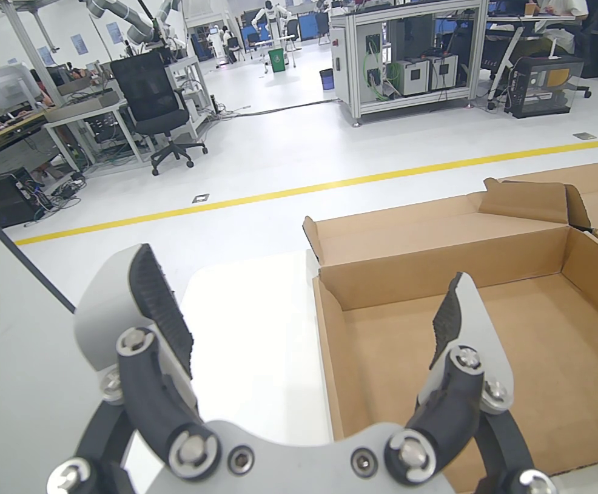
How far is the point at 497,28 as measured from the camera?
8.445ft

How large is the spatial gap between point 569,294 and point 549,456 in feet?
0.66

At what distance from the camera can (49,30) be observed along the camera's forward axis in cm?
374.8

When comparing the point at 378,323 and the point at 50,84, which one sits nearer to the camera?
the point at 378,323

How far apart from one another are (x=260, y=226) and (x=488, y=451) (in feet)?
5.97

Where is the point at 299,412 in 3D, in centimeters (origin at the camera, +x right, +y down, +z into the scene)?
(0.1, 17.0, 28.9)

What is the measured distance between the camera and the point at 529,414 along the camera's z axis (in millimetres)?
238

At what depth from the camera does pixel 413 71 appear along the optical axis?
2689 millimetres

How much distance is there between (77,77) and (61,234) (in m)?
2.59

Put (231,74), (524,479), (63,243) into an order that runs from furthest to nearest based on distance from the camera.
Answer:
(231,74)
(63,243)
(524,479)

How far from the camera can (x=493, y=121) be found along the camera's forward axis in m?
2.50

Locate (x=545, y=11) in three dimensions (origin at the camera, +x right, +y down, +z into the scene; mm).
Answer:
(2184, -2094, 2379)

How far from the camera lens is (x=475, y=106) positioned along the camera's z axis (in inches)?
111.30

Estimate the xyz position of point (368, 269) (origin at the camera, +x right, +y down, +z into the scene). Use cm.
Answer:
(8.5, 2.7, 35.3)

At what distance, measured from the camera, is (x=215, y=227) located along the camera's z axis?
6.362 feet

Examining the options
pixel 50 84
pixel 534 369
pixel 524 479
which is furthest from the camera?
pixel 50 84

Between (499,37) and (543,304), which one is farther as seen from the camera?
(499,37)

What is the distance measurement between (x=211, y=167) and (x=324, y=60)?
12.813 ft

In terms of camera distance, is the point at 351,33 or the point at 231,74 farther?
the point at 231,74

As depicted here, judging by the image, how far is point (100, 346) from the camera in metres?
0.08

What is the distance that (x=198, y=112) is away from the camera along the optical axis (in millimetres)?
3672

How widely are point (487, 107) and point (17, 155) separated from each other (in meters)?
4.82

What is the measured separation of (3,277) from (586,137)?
3205mm
